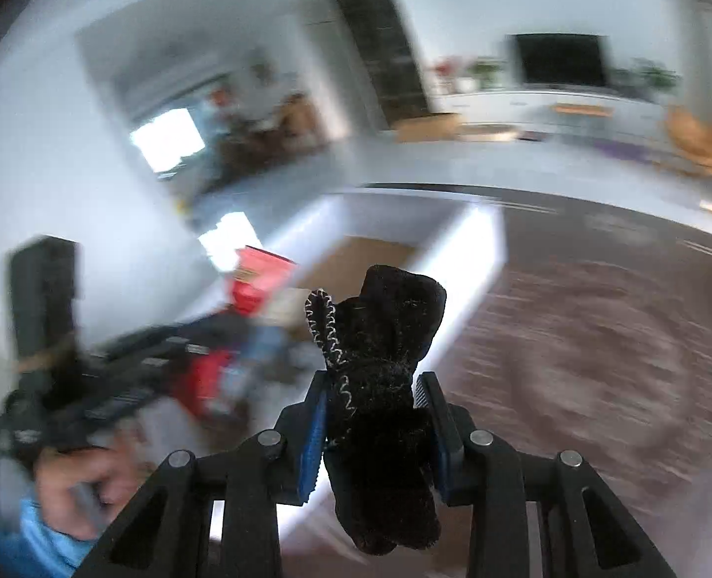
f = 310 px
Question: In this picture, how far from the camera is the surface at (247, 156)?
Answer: Depth: 4138 mm.

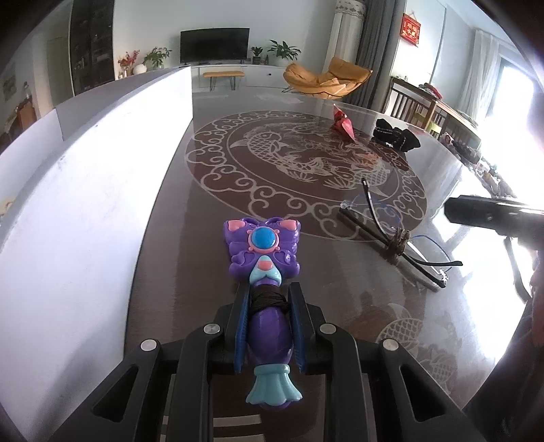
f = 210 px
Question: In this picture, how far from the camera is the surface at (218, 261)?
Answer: Depth: 146 mm.

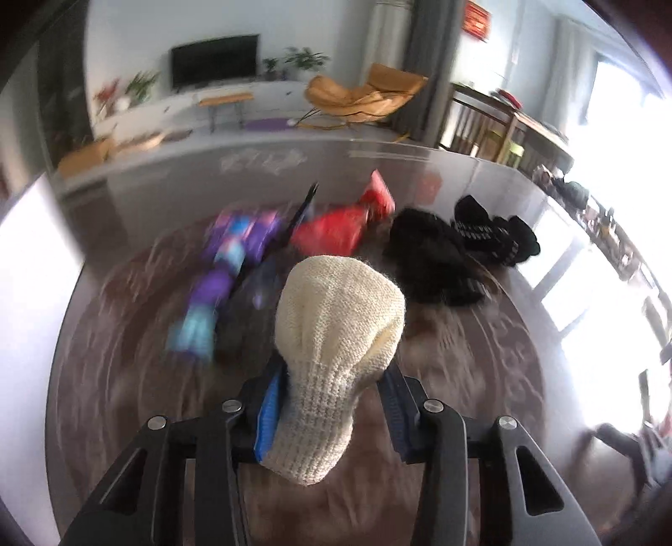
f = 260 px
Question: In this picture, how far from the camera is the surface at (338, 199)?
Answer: Depth: 248 mm.

